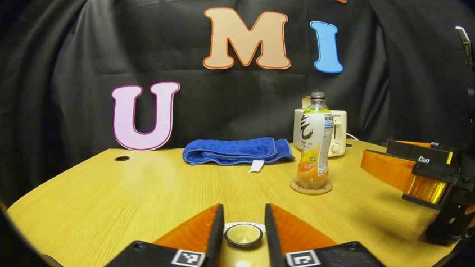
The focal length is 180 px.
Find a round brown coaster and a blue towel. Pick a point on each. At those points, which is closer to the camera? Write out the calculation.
Round brown coaster: at (327, 186), depth ~ 29.0 cm
Blue towel: at (227, 152), depth ~ 50.1 cm
Compare the depths: 29.0 < 50.1
Closer: round brown coaster
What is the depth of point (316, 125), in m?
0.268
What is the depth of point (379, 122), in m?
0.691
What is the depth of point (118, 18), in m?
0.524
